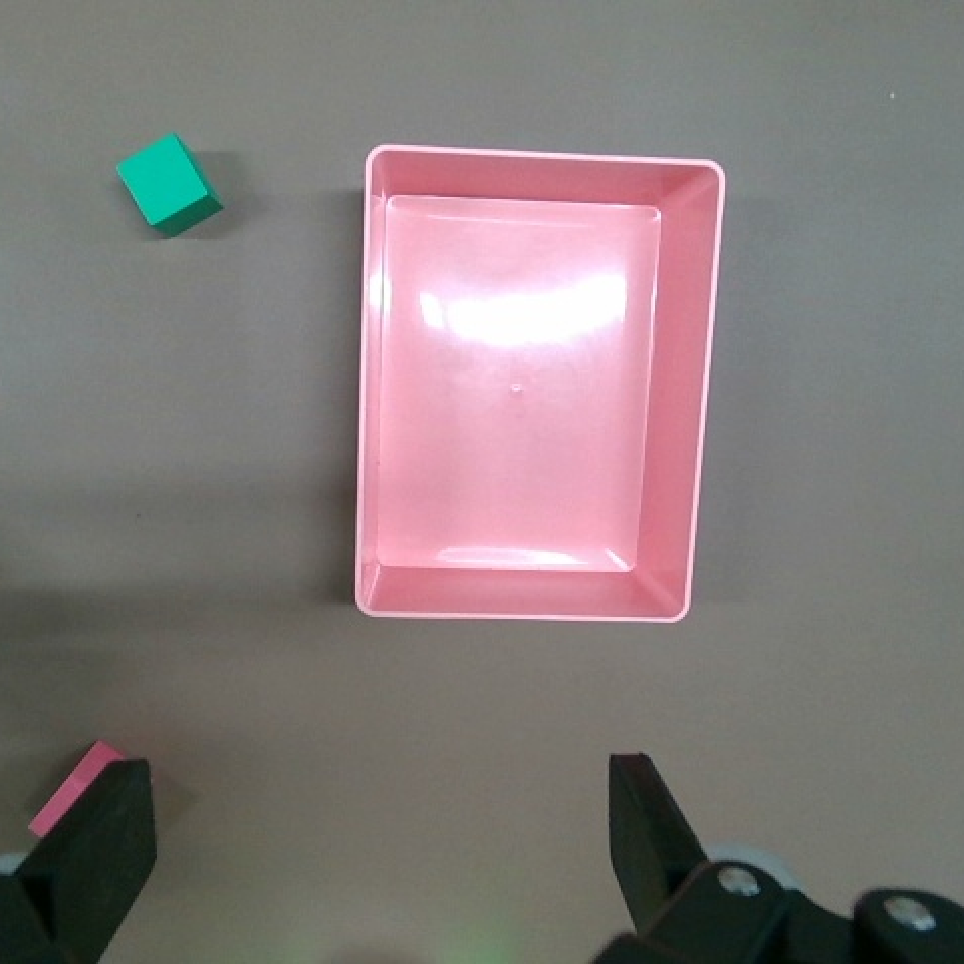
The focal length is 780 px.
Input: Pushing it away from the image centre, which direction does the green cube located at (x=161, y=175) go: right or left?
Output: Left
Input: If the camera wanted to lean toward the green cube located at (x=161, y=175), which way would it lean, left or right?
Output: Left
